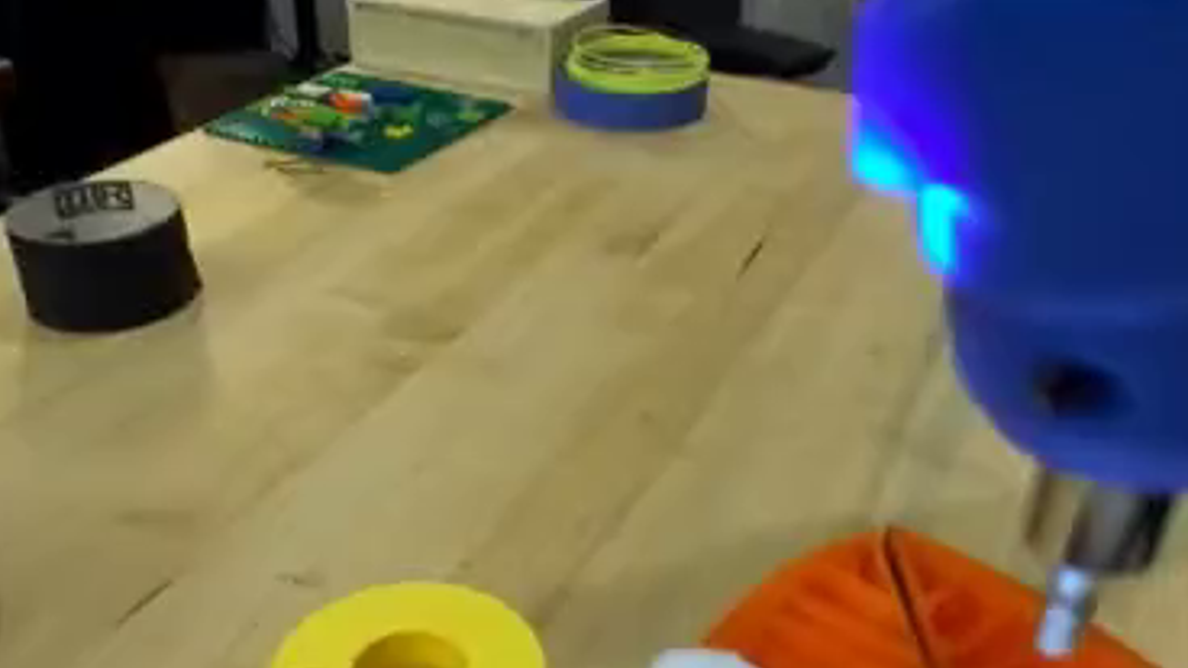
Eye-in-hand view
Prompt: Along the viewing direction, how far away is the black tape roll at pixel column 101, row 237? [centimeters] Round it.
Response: About 58 centimeters from the camera.

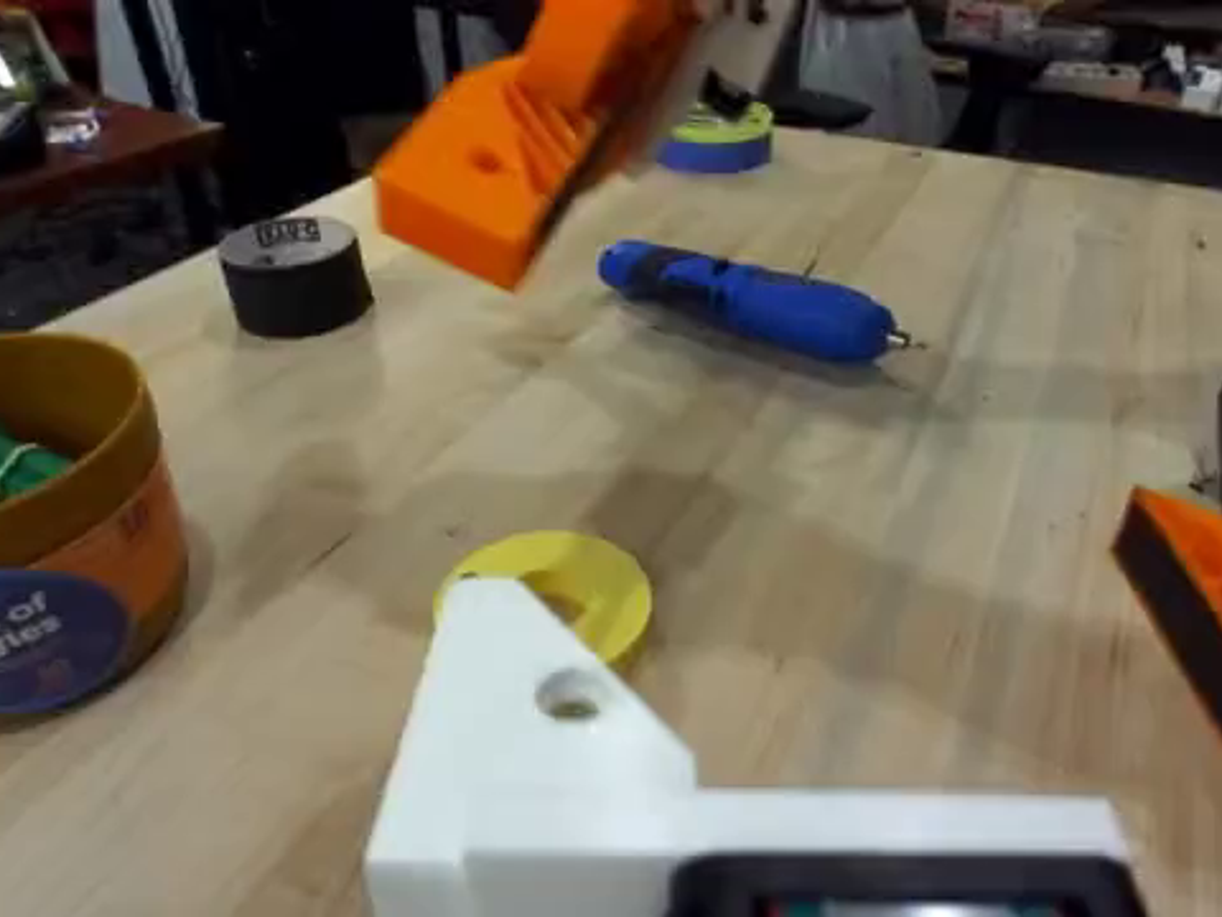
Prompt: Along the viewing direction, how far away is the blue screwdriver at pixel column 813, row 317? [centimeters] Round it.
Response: About 55 centimeters from the camera.

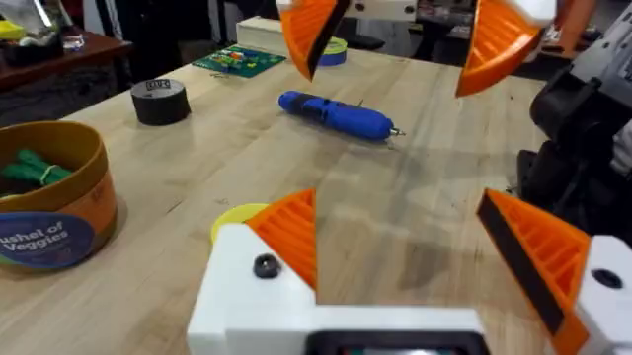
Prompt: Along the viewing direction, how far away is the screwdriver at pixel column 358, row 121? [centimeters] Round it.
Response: About 55 centimeters from the camera.

